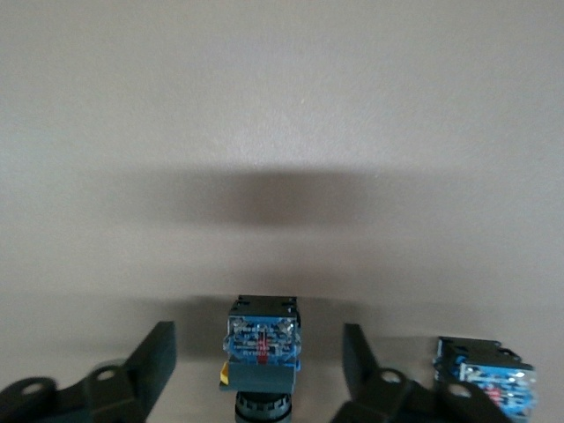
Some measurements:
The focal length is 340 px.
the blue-based switch seen at (263, 352) depth from viewpoint: 16.0 centimeters
dist the blue-based switch seen at (263, 352) to the spot at (521, 96): 17.8 centimeters
point-to-point distance the spot at (62, 152)–the spot at (65, 273): 6.7 centimeters
